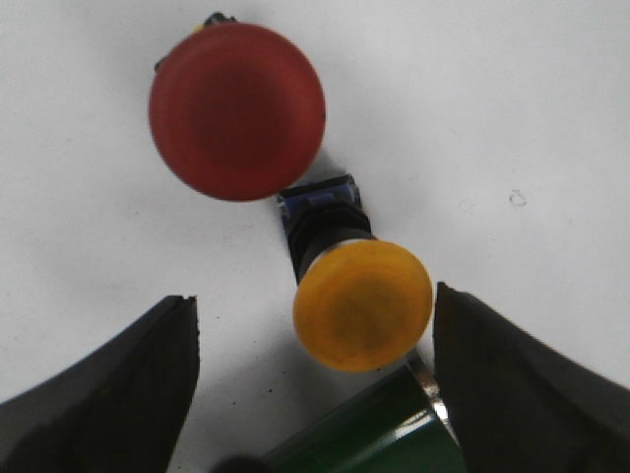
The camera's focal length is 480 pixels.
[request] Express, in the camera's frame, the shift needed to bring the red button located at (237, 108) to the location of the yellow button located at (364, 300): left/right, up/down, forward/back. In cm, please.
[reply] Right: 2.9cm, down: 4.5cm, forward: 2.2cm
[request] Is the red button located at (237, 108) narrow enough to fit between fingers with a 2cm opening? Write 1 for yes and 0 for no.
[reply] 0
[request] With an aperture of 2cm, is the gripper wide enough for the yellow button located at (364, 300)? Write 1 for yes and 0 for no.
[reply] 0
